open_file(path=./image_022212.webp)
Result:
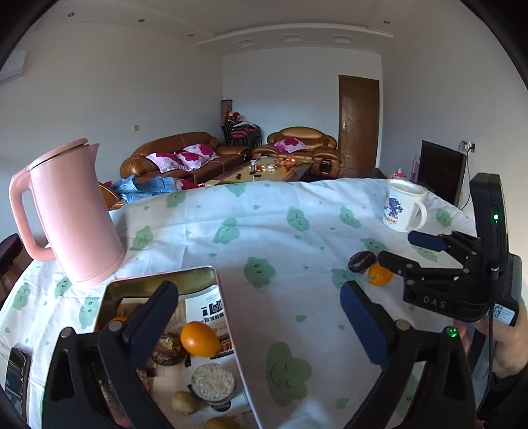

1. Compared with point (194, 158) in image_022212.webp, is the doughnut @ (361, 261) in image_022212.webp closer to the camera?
yes
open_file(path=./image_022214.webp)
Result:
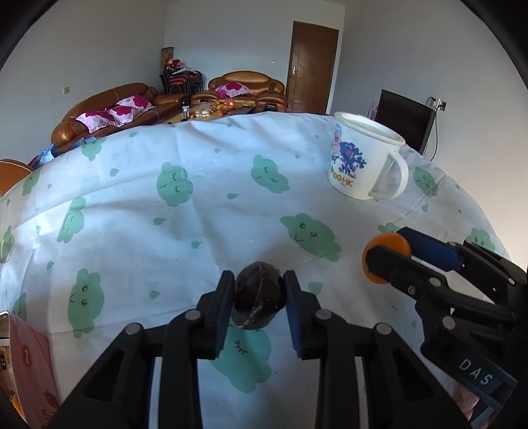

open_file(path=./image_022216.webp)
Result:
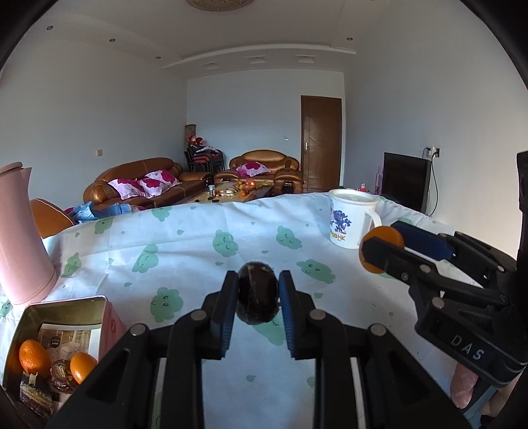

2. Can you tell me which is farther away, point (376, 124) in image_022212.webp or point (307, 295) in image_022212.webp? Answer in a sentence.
My answer is point (376, 124) in image_022212.webp.
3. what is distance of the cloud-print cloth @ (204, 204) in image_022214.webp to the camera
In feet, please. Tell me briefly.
Maybe 0.7 feet.
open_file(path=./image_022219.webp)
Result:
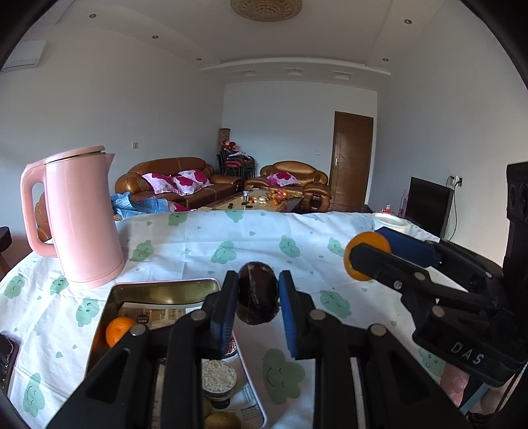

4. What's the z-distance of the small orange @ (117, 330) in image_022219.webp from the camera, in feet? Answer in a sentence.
That's 0.5 feet.
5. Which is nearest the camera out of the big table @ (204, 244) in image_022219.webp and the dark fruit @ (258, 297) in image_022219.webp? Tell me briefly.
Should be the dark fruit.
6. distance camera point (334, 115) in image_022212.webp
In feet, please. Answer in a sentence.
I'd estimate 11.4 feet.
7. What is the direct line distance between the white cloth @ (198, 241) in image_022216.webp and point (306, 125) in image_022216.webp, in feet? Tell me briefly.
Estimated: 13.7 feet.
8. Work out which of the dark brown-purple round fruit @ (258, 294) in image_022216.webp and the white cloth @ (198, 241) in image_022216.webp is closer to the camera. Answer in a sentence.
The dark brown-purple round fruit is nearer.
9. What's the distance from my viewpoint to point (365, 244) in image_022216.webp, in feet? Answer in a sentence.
I'd say 0.4 feet.
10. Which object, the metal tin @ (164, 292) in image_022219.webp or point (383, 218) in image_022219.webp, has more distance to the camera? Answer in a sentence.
Point (383, 218) in image_022219.webp is more distant.
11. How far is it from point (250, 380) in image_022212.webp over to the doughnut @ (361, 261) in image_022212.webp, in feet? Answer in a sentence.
The distance is about 0.7 feet.
